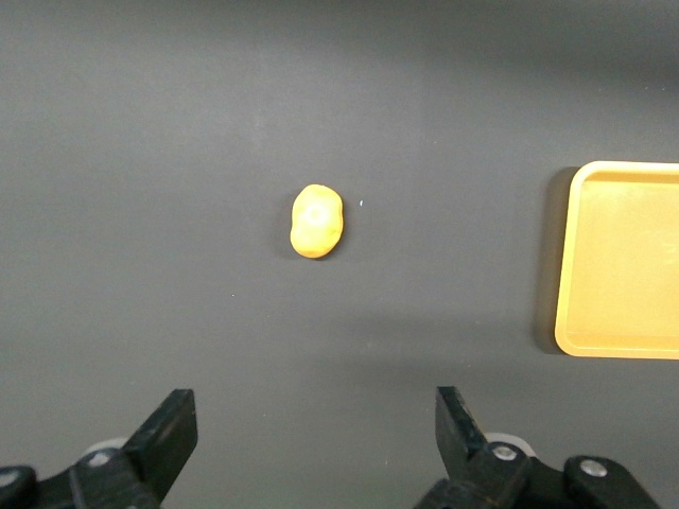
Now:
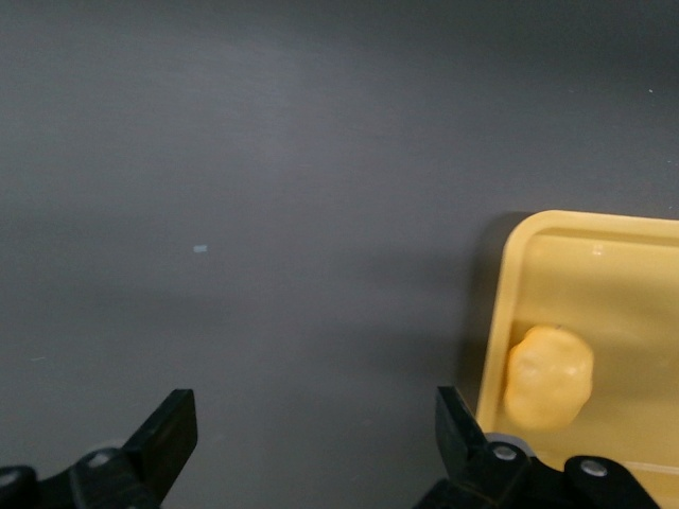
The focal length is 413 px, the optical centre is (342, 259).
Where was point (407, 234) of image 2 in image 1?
[504, 186]
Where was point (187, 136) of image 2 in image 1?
[356, 126]
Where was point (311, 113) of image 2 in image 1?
[440, 109]
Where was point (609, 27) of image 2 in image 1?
[620, 52]
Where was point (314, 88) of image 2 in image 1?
[442, 93]
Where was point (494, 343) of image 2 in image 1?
[568, 251]
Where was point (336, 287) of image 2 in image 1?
[457, 225]
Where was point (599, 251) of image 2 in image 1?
[625, 191]
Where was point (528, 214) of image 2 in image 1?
[579, 169]
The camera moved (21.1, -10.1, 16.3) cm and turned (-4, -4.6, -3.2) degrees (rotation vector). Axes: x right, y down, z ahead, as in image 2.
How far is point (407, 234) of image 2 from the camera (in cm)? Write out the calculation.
In image 1: (504, 186)
Lens distortion: small
Corrected for the turn = (504, 186) rotated by (4, 4.6, 3.2) degrees = (551, 163)
Shift in x = 551 − 407 = 144 px
Pixels from centre = 551 − 342 = 209 px
Depth = (focal length × move right − pixels from centre × move ahead) / shift = (413 × 21.1 − 209 × 16.3) / 144 = (8714.3 − 3406.7) / 144 = 5307.6 / 144 = 36.9 cm
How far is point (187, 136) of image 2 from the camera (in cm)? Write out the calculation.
In image 1: (356, 126)
Lens distortion: small
Corrected for the turn = (356, 126) rotated by (4, 4.6, 3.2) degrees = (399, 94)
Shift in x = 399 − 187 = 212 px
Pixels from centre = 399 − 342 = 57 px
Depth = (focal length × move right − pixels from centre × move ahead) / shift = (413 × 21.1 − 57 × 16.3) / 212 = (8714.3 − 929.1) / 212 = 7785.2 / 212 = 36.7 cm
